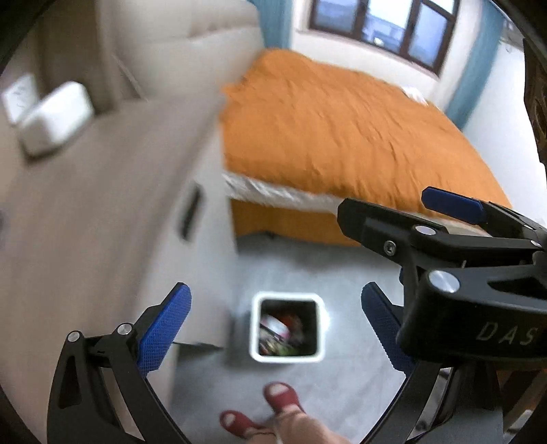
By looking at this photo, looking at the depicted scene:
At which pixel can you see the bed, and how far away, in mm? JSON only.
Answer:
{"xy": [342, 137], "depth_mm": 728}

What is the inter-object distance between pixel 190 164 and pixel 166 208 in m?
0.08

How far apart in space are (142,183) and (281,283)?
2.846ft

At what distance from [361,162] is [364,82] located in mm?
1238

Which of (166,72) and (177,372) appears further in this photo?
(177,372)

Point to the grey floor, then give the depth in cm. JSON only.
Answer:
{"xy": [345, 273], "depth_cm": 100.0}

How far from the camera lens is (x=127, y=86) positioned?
360 mm

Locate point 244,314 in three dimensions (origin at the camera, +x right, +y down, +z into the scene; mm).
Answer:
(-120, 382, 864)

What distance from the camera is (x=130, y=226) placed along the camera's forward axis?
13.3cm

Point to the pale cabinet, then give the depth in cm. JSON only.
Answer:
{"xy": [205, 239], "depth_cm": 35.5}

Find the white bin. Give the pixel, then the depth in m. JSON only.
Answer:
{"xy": [288, 359], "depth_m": 0.515}

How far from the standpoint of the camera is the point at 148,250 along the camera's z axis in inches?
5.54

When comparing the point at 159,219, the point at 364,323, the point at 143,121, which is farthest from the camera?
the point at 364,323

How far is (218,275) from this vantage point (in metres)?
0.49

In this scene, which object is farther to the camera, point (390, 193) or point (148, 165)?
point (390, 193)

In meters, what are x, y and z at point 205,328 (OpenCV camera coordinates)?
(-0.142, 0.216, 0.399)

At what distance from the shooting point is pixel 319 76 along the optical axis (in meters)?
1.14

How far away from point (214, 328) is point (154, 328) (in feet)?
1.58

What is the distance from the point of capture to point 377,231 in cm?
8.0

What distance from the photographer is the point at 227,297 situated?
2.079ft

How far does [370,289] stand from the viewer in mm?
102
